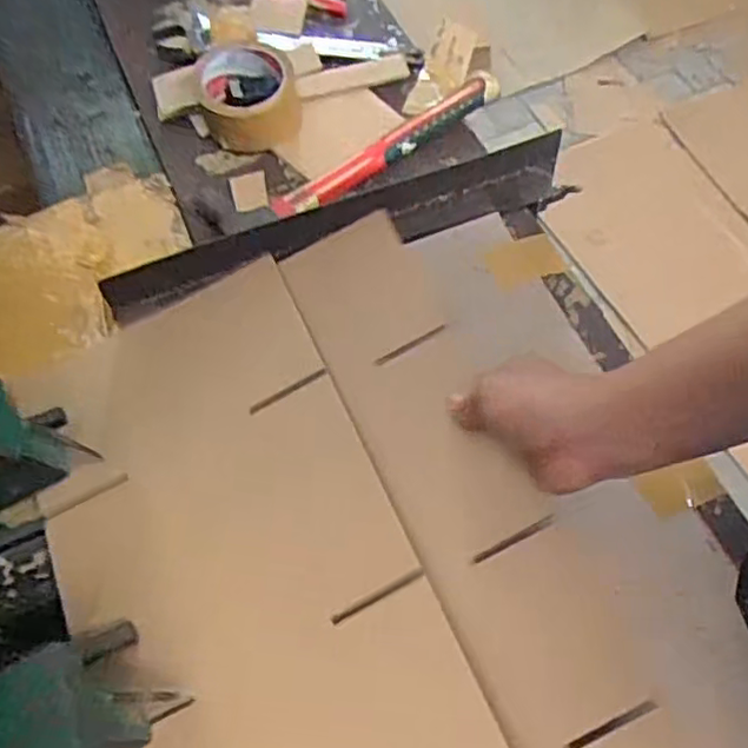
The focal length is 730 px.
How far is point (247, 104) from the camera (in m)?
0.699
